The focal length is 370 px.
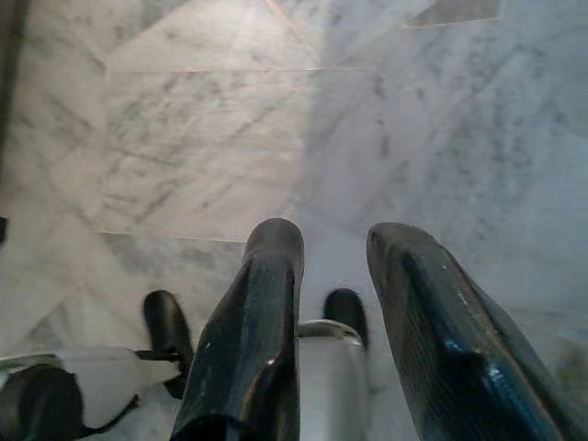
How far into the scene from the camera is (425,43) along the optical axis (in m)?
0.629

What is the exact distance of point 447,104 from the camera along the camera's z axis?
62.0cm

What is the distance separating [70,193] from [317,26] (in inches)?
22.65

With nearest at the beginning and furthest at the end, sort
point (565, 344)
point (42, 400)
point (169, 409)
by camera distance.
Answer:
point (42, 400) → point (565, 344) → point (169, 409)

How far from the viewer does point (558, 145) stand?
0.591 metres

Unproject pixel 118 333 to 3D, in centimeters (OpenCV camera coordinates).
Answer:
(-33.1, 21.5, 69.6)

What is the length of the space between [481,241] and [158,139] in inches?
23.73

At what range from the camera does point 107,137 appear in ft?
2.375

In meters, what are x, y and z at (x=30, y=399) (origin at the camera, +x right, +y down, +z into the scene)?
(-0.234, 0.160, 0.329)

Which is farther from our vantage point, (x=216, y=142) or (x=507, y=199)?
(x=216, y=142)

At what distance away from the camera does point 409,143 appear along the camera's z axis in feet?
2.058

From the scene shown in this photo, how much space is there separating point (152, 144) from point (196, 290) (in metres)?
0.289

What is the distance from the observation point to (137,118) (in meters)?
0.711

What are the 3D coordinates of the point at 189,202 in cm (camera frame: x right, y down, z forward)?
(-19.2, -3.0, 68.5)

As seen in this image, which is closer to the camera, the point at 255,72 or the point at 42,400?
the point at 42,400

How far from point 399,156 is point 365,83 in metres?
0.142

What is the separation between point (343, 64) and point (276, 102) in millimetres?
135

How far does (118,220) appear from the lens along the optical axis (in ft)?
2.320

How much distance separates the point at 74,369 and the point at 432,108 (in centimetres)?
62.9

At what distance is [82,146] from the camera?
737 millimetres

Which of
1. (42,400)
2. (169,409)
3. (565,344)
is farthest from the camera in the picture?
(169,409)

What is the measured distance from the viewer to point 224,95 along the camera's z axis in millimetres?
683
